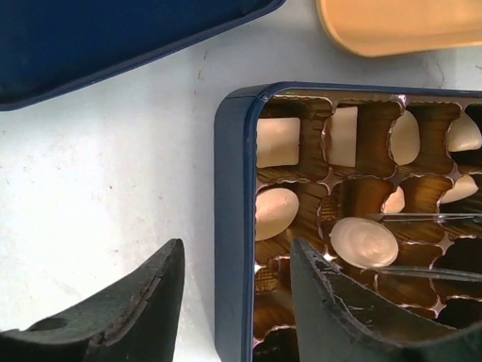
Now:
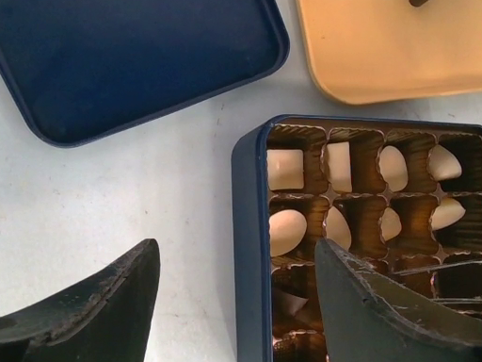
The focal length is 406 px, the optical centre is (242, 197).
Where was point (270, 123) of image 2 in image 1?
[264, 96]
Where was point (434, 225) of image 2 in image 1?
[442, 202]
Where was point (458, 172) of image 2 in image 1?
[478, 143]
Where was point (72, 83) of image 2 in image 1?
[4, 21]
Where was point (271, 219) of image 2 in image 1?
[258, 200]
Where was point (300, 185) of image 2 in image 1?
[295, 160]
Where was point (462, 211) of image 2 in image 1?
[475, 188]
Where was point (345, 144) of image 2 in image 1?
[352, 110]
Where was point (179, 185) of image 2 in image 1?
[150, 154]
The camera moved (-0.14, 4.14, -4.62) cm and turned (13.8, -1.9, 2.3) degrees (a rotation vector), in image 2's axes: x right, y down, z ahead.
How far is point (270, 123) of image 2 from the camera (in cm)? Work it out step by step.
Same point in image 1: (264, 96)
Lens distortion: small
Corrected for the turn = (264, 96) rotated by (-13.8, 1.9, -2.3) degrees = (275, 195)
Parallax in y = 195 - 123 = 72 px
Pixels from centre = 195 - 197 = -2 px
Depth = (focal length × move down - pixels from centre × move ahead) / parallax = (406 × 4.14 - (-2) × (-4.62)) / 72 = (1680.84 - 9.24) / 72 = 1671.6 / 72 = 23.2 cm
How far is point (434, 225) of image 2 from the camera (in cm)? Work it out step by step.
Same point in image 1: (442, 202)
Lens distortion: small
Corrected for the turn = (442, 202) rotated by (-13.8, 1.9, -2.3) degrees = (468, 294)
Parallax in y = 294 - 225 = 69 px
Pixels from centre = 294 - 197 = 97 px
Depth = (focal length × move down - pixels from centre × move ahead) / parallax = (406 × 4.14 - 97 × (-4.62)) / 69 = (1680.84 - (-448.14)) / 69 = 2128.98 / 69 = 30.9 cm
